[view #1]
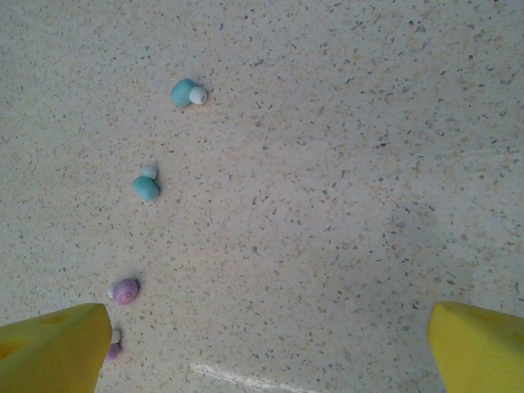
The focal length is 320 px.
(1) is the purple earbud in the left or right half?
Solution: left
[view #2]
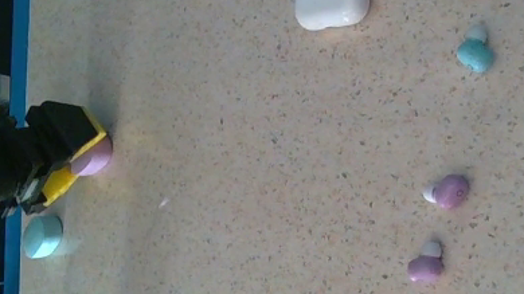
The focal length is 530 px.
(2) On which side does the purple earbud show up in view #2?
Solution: right
